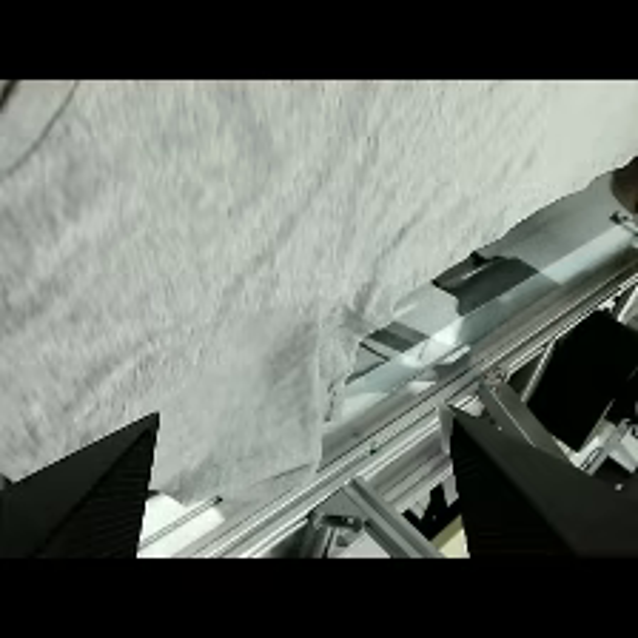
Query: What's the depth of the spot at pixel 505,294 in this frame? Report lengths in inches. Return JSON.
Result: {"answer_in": 21.5}
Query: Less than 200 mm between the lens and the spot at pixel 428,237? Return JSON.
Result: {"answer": false}
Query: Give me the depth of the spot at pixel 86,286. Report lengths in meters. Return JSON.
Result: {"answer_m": 0.233}
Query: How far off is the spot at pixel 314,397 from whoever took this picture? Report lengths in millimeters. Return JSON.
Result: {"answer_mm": 395}
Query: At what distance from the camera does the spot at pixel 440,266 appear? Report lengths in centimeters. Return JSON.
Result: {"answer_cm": 41.9}
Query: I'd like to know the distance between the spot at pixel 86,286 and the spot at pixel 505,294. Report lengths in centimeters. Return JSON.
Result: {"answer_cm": 39.4}
